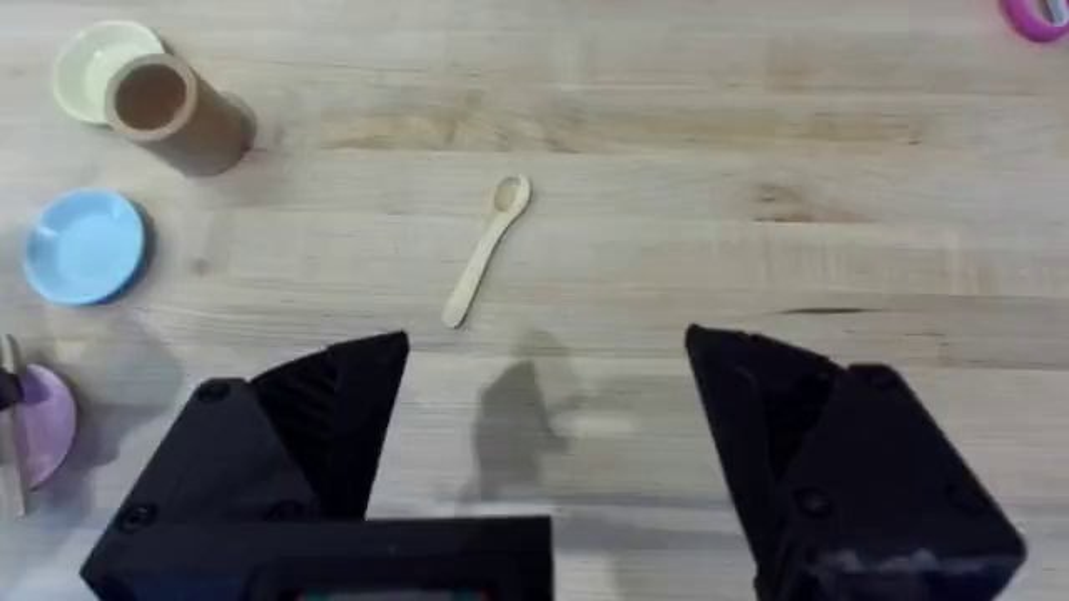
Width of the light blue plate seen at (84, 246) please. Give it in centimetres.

8 centimetres.

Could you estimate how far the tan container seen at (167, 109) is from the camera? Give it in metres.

0.39 metres.

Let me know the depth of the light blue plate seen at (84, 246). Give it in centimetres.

41 centimetres.

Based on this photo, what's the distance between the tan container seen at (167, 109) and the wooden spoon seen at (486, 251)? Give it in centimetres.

22 centimetres.

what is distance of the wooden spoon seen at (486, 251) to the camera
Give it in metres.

0.39 metres.

